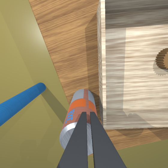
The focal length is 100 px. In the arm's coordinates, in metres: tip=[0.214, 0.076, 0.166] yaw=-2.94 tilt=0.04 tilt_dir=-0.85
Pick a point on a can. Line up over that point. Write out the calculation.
Can: at (74, 114)
Spot straight below the gripper: (87, 85)
Gap right in the image: about -0.019 m
Gap up in the image: about -0.009 m
Image right, in the arm's axes = (cos(yaw), sin(yaw)) = (cos(-2.94), sin(-2.94)) = (-0.980, -0.200)
Image up, in the arm's axes = (-sin(yaw), cos(yaw)) = (0.200, -0.980)
Move = gap right * image right + gap up * image up = -0.019 * (-0.980, -0.200) + (-0.009) * (0.200, -0.980) = (0.017, 0.013) m
Goal = tip + move = (0.214, 0.076) + (0.017, 0.013) = (0.231, 0.089) m
Length of the move = sqrt(0.017^2 + 0.013^2) = 0.021 m
Lined up already (within 0.02 m)? 0.021 >= 0.02, so no
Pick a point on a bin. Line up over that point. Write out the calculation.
Bin: at (132, 63)
Spot straight below the gripper: (87, 85)
Gap right in the image: about 0.100 m
Gap up in the image: about 0.052 m
Image right, in the arm's axes = (cos(yaw), sin(yaw)) = (cos(-2.94), sin(-2.94)) = (-0.980, -0.200)
Image up, in the arm's axes = (-sin(yaw), cos(yaw)) = (0.200, -0.980)
Move = gap right * image right + gap up * image up = 0.100 * (-0.980, -0.200) + 0.052 * (0.200, -0.980) = (-0.088, -0.071) m
Goal = tip + move = (0.214, 0.076) + (-0.088, -0.071) = (0.126, 0.005) m
Length of the move = sqrt((-0.088)^2 + (-0.071)^2) = 0.113 m
Lined up already (within 0.02 m)? 0.113 >= 0.02, so no
